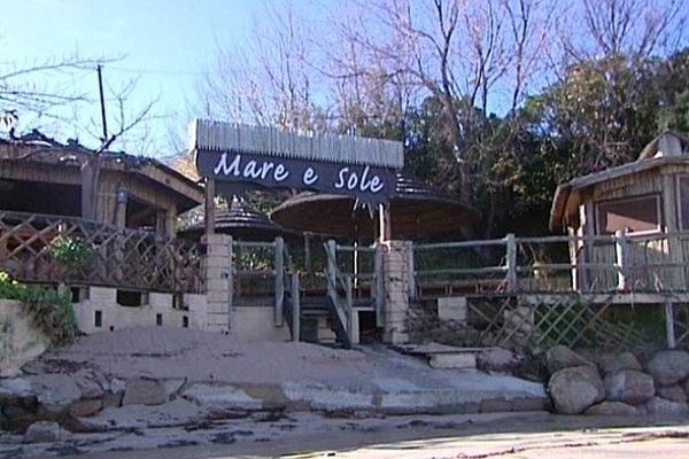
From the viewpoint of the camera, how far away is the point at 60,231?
38.4 ft

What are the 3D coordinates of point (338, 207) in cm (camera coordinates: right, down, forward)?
(-13, -46, 1719)

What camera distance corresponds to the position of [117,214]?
15.5 meters

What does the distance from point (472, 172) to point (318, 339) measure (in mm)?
11673

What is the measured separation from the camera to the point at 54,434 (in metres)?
9.12

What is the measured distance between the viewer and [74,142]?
47.4 feet

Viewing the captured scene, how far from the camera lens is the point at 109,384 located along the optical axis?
34.3 feet

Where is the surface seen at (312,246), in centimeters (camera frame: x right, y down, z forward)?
(-91, 48, 2420)

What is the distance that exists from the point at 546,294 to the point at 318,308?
12.9ft

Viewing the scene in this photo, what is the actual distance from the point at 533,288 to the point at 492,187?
362 inches

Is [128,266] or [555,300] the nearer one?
[128,266]

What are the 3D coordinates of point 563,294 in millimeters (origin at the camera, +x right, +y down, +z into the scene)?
(3776, 1120, 14445)

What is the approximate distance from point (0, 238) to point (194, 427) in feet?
12.6

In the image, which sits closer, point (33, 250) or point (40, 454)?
point (40, 454)

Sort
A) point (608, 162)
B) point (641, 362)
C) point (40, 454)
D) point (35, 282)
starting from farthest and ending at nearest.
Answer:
point (608, 162) > point (641, 362) > point (35, 282) > point (40, 454)

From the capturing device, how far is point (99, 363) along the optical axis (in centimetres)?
1086

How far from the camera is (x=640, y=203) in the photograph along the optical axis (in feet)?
53.5

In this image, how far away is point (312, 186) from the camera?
1424 cm

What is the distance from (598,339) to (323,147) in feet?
19.0

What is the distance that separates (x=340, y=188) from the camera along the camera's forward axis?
14508 mm

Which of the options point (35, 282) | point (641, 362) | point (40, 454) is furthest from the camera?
point (641, 362)

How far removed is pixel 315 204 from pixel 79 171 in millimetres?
4596
